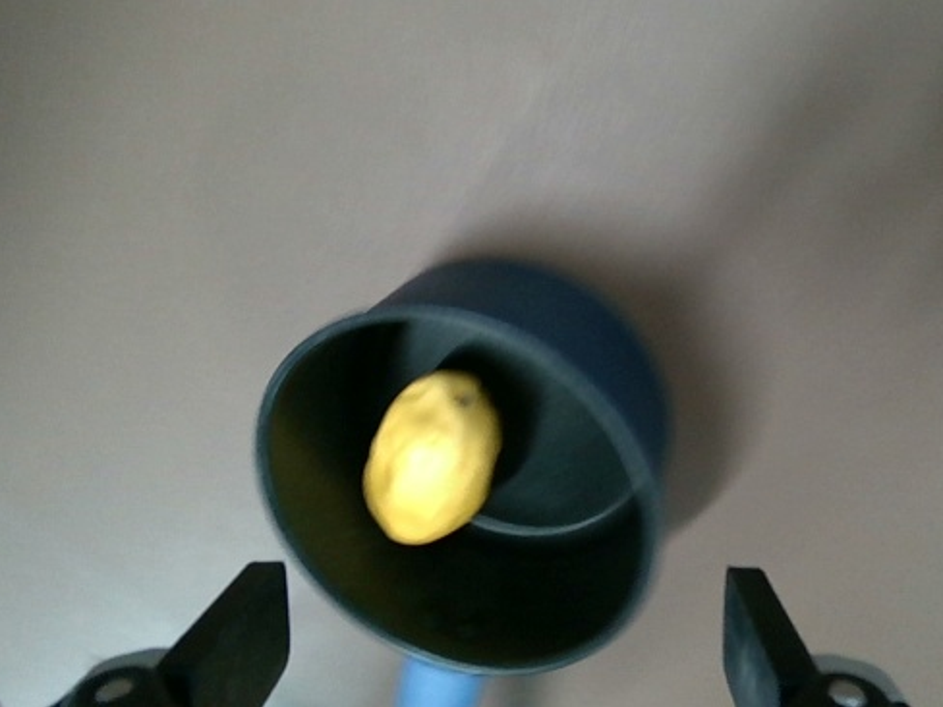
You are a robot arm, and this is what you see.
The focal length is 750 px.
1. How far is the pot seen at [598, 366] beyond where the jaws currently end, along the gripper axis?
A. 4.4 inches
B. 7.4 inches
A.
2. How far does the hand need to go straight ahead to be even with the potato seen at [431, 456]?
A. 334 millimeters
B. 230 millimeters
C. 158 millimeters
C.
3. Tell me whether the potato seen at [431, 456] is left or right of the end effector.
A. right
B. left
B.
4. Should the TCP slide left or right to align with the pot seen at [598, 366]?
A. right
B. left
A.
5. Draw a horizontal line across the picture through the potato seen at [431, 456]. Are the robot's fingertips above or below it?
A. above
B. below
B.
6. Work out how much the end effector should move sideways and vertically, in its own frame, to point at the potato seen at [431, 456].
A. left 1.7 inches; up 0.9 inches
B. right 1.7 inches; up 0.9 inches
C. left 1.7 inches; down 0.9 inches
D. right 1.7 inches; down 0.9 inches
C.
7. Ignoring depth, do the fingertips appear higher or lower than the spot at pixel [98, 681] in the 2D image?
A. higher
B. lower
A.
